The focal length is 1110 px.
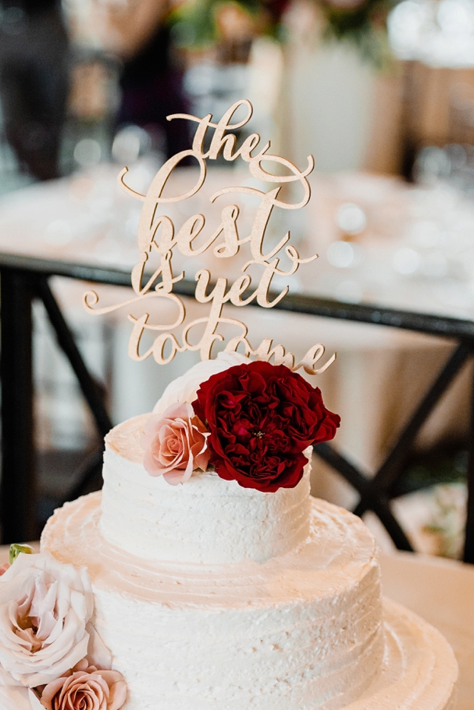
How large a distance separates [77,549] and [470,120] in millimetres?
8537

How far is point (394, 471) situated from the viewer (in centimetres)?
212

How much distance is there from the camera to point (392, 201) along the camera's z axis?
431 centimetres

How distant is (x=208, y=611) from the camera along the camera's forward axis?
42.3 inches

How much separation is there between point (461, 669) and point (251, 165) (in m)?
0.82

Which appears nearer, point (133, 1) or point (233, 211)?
point (233, 211)

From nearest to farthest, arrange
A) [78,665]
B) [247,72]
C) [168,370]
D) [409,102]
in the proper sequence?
[78,665] → [168,370] → [247,72] → [409,102]

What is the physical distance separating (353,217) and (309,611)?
2.77 meters

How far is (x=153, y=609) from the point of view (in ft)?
3.55

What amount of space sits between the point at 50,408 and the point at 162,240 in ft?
6.65

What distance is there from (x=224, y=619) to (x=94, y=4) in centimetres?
664

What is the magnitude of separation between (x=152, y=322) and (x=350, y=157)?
223 inches

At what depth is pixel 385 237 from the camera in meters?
3.85

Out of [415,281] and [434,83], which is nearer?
[415,281]

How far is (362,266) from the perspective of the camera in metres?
3.40

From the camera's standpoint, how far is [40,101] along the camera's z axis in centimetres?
715

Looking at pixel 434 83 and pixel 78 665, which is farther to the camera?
pixel 434 83

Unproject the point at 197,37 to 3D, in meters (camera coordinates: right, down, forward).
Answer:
(-0.16, -1.28, 4.54)

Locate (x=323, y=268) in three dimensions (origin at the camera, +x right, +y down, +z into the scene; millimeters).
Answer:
(264, -263, 3390)

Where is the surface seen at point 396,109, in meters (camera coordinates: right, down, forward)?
(1.25, -1.92, 8.80)

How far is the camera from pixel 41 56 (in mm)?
7084

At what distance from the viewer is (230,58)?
226 inches

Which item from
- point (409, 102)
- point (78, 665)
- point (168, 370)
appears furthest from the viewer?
point (409, 102)
